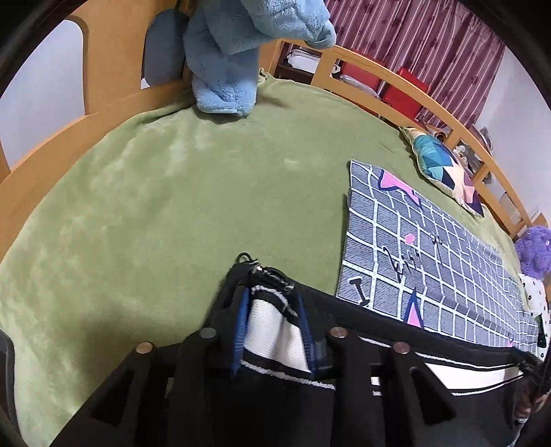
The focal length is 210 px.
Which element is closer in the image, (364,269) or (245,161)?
(364,269)

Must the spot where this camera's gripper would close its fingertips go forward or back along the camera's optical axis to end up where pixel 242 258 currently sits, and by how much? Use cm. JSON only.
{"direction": "forward", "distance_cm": 5.1}

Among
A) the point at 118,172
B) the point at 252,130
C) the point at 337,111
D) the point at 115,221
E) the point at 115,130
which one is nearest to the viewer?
the point at 115,221

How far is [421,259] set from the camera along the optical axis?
0.780ft

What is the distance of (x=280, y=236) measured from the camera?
0.208 metres

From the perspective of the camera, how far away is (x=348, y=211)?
25.0 centimetres

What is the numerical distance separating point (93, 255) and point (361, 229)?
0.277 meters

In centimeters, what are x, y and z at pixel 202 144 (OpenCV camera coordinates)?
(-9.9, -13.5, 26.9)

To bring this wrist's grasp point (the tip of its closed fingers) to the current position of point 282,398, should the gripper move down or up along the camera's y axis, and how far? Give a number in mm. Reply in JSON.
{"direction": "down", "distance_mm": 62}

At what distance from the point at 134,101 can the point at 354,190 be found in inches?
14.84

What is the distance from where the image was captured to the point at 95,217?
0.152 metres

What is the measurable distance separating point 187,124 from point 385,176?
373 millimetres

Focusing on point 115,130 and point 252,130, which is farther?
point 252,130

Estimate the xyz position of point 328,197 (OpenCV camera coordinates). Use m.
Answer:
(0.075, -0.055, 0.272)

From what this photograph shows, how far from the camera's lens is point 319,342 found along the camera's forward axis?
72 millimetres

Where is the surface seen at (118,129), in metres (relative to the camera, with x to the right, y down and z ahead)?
(-0.224, -0.160, 0.218)

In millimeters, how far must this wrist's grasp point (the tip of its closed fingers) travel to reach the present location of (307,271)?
70

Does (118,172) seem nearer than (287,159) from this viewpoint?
Yes

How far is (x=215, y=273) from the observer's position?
16.5 cm

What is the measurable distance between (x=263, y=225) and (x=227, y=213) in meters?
0.039

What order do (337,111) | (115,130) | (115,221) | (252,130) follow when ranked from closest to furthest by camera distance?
1. (115,221)
2. (115,130)
3. (252,130)
4. (337,111)

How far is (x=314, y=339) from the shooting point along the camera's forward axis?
74 millimetres

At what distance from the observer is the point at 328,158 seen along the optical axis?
34.7 centimetres

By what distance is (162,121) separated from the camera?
0.272 metres

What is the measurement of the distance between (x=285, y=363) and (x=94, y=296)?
0.148m

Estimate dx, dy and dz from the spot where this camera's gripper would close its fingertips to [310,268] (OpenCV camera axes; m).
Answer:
(0.036, -0.007, 0.064)

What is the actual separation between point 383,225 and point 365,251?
6.3 cm
